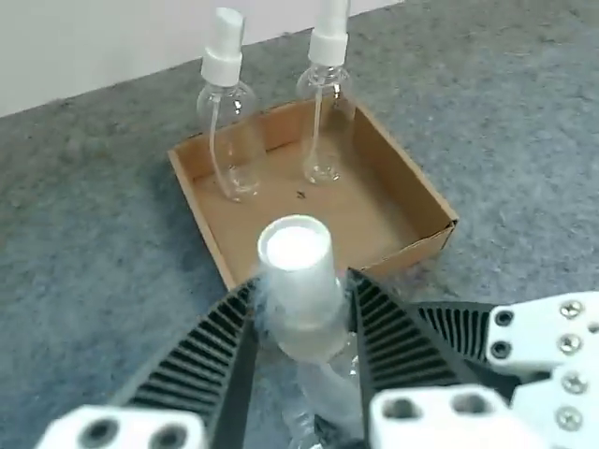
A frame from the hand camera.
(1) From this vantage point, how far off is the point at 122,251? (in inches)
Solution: 11.5
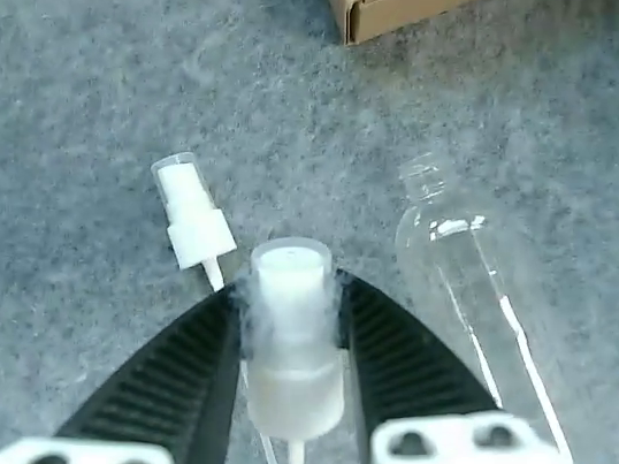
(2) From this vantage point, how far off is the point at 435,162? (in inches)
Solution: 8.0
